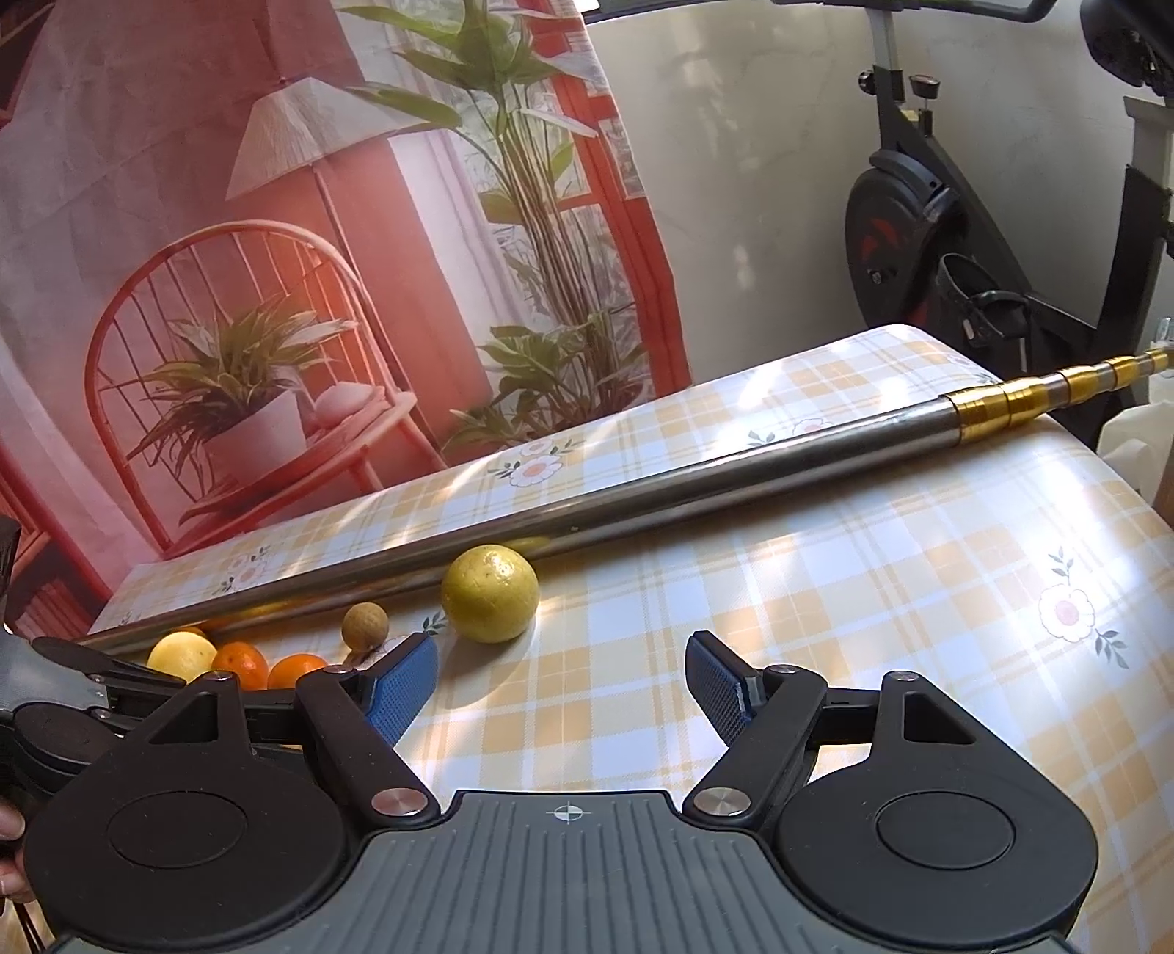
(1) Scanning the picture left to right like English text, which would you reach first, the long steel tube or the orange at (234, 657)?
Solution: the orange
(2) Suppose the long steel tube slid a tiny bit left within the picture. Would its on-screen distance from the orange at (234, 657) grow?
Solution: no
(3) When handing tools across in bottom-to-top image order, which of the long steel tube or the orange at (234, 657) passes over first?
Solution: the orange
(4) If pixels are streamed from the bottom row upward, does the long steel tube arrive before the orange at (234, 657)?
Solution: no
